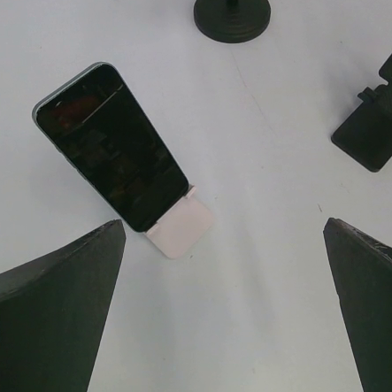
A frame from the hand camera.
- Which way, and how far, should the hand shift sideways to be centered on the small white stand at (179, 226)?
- I'd say 5.1 cm left.
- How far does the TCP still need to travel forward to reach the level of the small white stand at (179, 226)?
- Still 12.3 cm.
